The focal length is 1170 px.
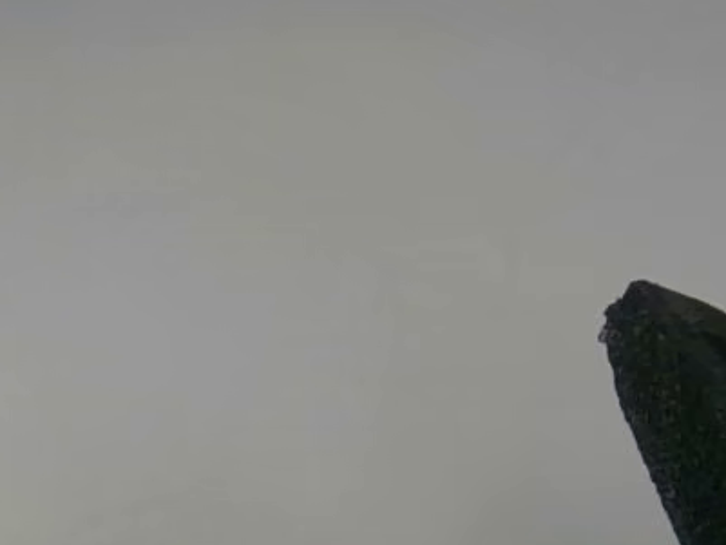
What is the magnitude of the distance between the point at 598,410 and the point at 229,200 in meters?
0.12

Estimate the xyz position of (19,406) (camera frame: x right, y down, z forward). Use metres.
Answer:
(-0.085, 0.033, 0.282)

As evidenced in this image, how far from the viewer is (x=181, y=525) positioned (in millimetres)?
257

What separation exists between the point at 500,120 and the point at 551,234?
0.06 metres

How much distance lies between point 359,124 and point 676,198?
93 mm

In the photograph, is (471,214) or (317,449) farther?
(471,214)

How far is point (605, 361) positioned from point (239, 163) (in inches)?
4.90

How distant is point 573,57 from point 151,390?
19.5 cm

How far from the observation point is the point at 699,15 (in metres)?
0.43

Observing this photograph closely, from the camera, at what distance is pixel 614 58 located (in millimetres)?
411

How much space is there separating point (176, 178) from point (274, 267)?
0.172ft

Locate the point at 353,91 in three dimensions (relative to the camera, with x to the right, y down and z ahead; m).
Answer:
(-0.005, -0.058, 0.396)

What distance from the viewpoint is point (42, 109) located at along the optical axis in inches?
15.25

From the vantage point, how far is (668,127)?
38.0 cm

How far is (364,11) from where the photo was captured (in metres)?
0.44

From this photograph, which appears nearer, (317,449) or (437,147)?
(317,449)

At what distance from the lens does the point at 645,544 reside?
0.26 meters

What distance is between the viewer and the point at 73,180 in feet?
1.17

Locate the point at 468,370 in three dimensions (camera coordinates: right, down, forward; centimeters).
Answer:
(2.4, 2.4, 29.8)

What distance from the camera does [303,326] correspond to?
0.31 metres
